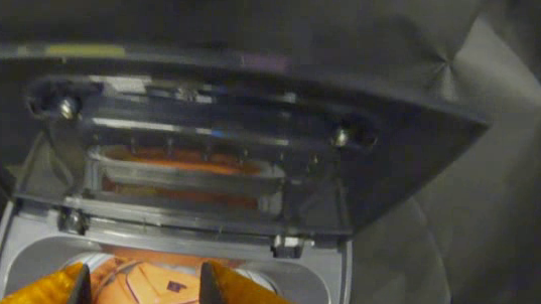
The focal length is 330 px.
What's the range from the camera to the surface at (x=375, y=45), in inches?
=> 23 inches
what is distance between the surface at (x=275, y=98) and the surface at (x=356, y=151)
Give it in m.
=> 0.08 meters
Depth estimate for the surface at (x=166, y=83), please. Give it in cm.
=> 13 centimeters
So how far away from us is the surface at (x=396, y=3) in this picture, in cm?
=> 51 centimeters
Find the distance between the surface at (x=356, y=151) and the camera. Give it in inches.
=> 8 inches
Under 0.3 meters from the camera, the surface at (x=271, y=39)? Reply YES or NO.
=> NO
